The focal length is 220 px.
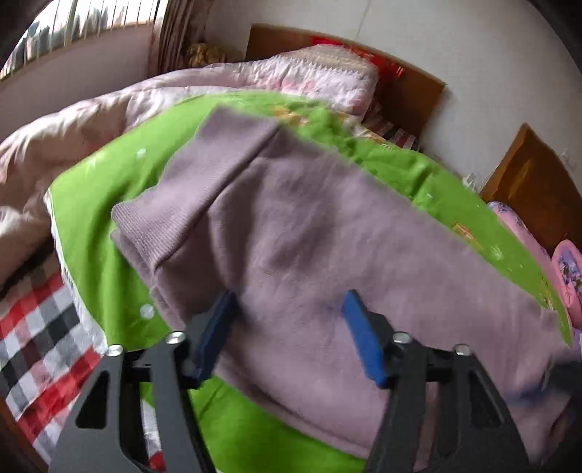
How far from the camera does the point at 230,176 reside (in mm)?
150

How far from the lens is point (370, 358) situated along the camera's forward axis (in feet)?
0.242

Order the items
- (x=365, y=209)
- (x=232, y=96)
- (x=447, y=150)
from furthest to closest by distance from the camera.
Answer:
(x=447, y=150)
(x=232, y=96)
(x=365, y=209)

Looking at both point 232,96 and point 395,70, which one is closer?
point 232,96

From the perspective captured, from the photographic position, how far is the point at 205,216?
13.5 cm

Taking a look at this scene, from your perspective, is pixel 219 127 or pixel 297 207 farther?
pixel 219 127

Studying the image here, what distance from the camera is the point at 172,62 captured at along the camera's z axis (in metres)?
1.112

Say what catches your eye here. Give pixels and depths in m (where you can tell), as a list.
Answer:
- green blanket (102, 204): 0.138 m
- pink floral quilt (73, 138)

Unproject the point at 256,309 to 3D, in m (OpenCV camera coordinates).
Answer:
(-0.018, 0.037, 0.118)

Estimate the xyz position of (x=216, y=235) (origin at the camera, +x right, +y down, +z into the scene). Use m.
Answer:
(-0.044, -0.003, 0.132)

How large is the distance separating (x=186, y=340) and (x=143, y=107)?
1.691 feet

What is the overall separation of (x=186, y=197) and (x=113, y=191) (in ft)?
0.273

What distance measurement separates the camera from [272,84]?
0.933 meters

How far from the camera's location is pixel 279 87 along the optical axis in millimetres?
932

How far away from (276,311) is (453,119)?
160.3 cm

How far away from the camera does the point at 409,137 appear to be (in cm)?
114.0

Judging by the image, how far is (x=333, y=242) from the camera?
0.146 metres

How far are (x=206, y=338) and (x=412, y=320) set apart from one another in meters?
0.121
